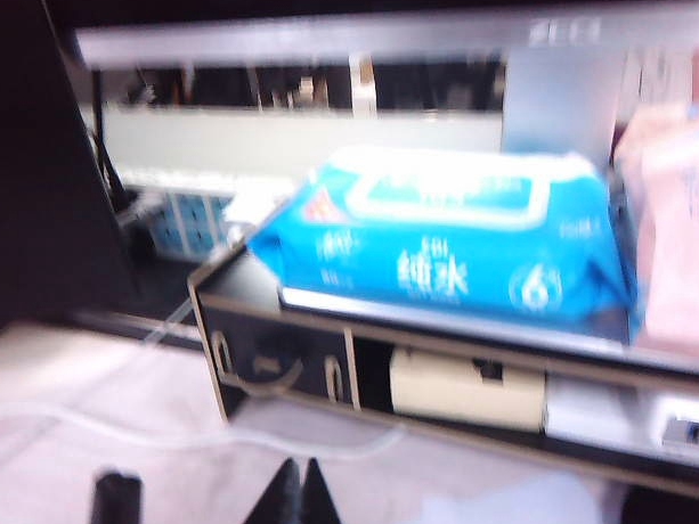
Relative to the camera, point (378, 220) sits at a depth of twenty-nine centimetres.
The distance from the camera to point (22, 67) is thirty-five centimetres.
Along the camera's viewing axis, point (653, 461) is twenty-eight centimetres out.
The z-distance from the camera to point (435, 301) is twenty-eight centimetres.
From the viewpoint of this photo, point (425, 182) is thirty-three centimetres away.
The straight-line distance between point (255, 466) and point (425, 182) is twenty-two centimetres.
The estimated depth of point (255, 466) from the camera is thirty-five centimetres.
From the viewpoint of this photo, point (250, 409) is thirty-nine centimetres away.
